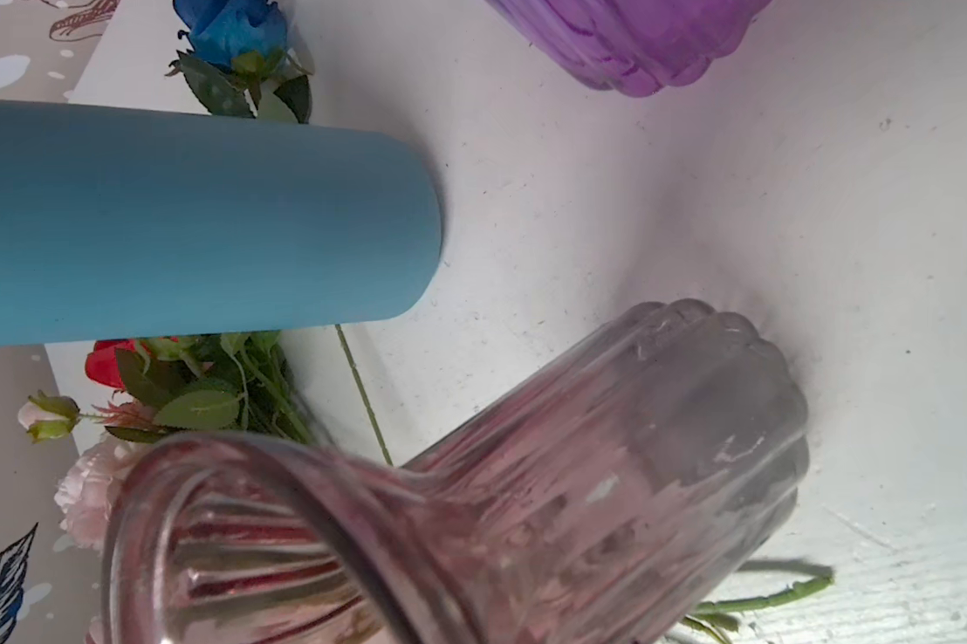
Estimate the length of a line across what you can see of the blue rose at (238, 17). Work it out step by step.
Physical span ≈ 5.4 cm
Opposite edges: (187, 30), (279, 8)
Span in the image = √((279 − 187)² + (30 − 8)²) = 95 px
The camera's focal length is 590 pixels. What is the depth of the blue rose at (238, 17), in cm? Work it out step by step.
Depth = focal length × physical span / span in the image = 590 × 5.4 / 95 = 33.5 cm
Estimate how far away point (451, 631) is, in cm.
6.8
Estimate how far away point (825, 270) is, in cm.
23.1
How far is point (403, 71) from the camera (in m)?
0.332
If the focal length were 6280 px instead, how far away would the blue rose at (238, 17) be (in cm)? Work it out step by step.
Depth = focal length × physical span / span in the image = 6280 × 5.4 / 95 = 357.0 cm
